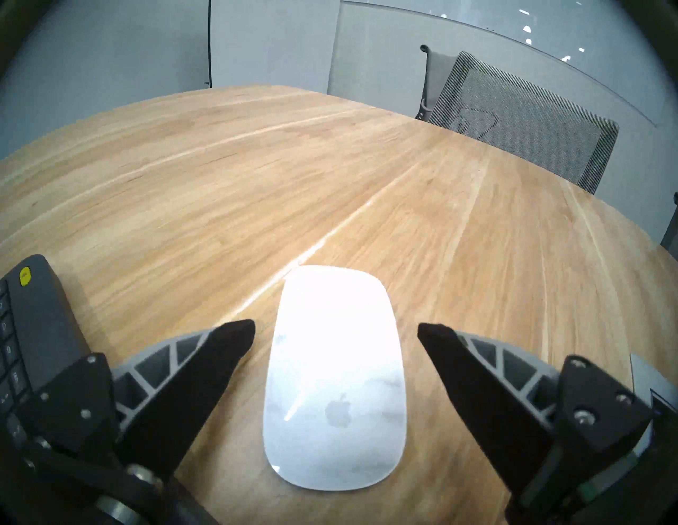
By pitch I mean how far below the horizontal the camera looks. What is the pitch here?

43°.

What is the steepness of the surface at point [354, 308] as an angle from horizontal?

7°.

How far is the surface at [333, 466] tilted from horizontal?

19°.

